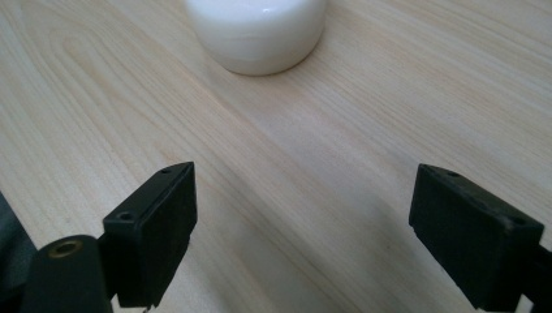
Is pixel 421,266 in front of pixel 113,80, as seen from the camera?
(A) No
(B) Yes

(B) Yes

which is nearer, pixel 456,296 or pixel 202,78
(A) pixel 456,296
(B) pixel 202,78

(A) pixel 456,296

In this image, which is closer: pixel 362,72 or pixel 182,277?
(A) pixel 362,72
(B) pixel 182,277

(B) pixel 182,277

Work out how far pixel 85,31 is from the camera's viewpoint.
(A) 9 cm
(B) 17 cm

(B) 17 cm

